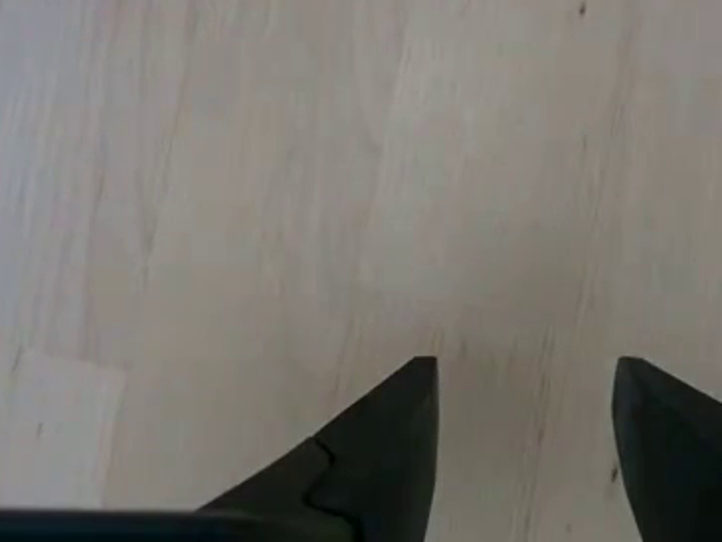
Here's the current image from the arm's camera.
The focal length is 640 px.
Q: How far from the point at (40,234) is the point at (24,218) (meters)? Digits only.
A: 0.005
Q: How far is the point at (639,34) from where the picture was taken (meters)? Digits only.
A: 0.128
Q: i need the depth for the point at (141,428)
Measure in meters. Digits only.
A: 0.148
